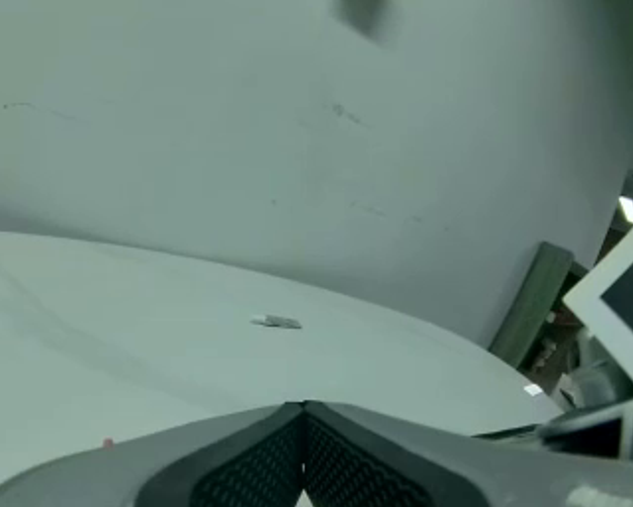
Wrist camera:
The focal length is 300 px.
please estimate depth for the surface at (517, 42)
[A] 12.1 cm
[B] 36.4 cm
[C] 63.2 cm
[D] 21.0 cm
C
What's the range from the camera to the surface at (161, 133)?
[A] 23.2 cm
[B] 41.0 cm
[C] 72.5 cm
B
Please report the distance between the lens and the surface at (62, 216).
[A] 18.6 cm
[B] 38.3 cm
B
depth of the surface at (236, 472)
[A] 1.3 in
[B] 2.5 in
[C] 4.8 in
B
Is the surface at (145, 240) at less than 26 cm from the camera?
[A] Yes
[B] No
B
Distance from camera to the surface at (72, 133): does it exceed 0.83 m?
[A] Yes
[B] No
B
